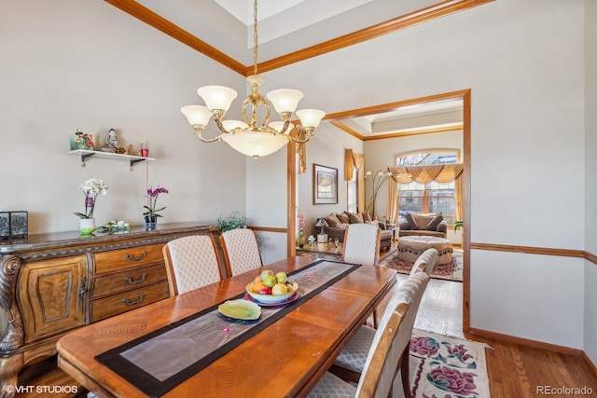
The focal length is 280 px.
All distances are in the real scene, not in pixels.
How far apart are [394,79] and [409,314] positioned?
291 cm

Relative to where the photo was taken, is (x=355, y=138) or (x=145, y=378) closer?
(x=145, y=378)

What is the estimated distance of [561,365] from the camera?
2.25 metres

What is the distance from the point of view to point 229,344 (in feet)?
3.70

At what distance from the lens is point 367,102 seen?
338 centimetres

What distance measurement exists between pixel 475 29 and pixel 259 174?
3052mm

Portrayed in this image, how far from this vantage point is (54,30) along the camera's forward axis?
7.53ft

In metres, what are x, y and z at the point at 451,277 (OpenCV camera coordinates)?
(2.52, 1.29, 4.59)

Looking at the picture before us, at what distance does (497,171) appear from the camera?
2676 millimetres

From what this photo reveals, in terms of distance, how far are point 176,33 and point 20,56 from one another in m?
1.52

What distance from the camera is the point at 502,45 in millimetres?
2652

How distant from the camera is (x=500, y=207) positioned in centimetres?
267

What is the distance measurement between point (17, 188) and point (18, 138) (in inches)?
15.0

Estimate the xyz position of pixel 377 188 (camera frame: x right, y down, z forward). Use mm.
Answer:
(2596, -338, 9203)

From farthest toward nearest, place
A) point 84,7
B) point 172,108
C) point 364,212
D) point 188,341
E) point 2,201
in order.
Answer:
point 364,212, point 172,108, point 84,7, point 2,201, point 188,341

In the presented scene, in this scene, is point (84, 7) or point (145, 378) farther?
point (84, 7)

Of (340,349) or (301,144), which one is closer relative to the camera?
(340,349)

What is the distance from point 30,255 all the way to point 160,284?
97 centimetres

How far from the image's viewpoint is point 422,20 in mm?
2920

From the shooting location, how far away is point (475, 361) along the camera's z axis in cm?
229

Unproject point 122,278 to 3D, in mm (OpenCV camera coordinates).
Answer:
(-1400, 631, 2225)

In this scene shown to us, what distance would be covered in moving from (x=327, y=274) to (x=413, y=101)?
7.14 ft

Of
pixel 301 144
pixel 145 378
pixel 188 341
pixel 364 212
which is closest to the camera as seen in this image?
pixel 145 378
